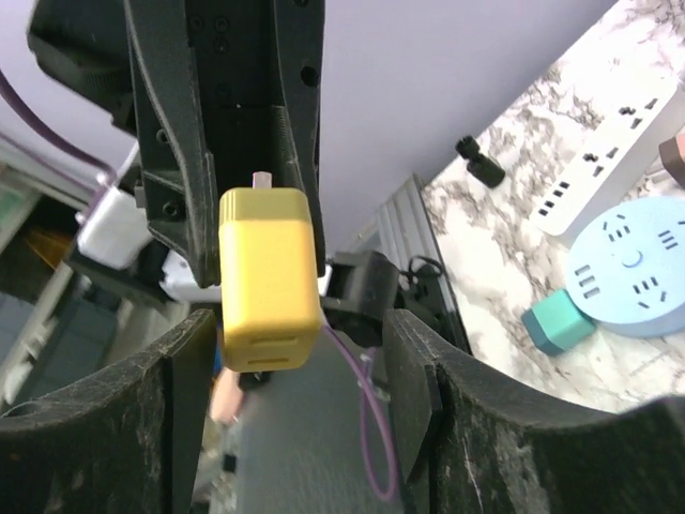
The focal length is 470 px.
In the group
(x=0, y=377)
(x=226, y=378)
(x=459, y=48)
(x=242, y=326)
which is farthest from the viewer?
(x=0, y=377)

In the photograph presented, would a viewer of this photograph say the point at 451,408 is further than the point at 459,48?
No

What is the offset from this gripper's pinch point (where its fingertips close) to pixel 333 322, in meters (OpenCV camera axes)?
(0.003, 0.050, 0.340)

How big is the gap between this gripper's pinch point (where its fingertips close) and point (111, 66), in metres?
0.19

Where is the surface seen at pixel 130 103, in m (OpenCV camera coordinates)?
(-0.126, -0.091, 0.269)

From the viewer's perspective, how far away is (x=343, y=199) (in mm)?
770

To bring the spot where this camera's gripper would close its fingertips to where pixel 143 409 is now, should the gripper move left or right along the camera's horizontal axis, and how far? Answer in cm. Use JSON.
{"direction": "left", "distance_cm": 2.2}

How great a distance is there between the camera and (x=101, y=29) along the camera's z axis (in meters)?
0.23

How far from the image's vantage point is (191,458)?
0.11 m

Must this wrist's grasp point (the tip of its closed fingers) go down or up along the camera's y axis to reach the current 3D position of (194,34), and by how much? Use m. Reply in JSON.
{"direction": "up", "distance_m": 0.107}

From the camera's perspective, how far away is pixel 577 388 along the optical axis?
383 millimetres

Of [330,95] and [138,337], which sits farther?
[138,337]

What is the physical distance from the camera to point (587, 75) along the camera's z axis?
0.53 meters

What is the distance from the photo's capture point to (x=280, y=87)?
174mm

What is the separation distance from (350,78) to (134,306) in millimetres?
2107

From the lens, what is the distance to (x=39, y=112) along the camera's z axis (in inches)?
24.88

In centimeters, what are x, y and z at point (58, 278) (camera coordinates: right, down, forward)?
(-133.4, 10.3, 210.5)

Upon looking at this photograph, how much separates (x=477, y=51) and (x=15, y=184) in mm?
2451

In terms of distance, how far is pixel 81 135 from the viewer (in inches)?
25.80

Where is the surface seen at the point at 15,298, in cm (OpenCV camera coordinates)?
(-144.3, 18.2, 196.5)

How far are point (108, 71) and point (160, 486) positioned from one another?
0.23 meters

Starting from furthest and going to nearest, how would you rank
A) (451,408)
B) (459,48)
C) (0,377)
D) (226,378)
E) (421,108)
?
(0,377), (226,378), (421,108), (459,48), (451,408)

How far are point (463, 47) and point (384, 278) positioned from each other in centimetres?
34.9

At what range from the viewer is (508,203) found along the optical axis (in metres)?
0.54

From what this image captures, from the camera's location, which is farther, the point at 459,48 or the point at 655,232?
the point at 459,48

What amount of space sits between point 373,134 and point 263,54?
1.697 ft

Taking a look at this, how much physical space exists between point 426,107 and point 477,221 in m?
0.20
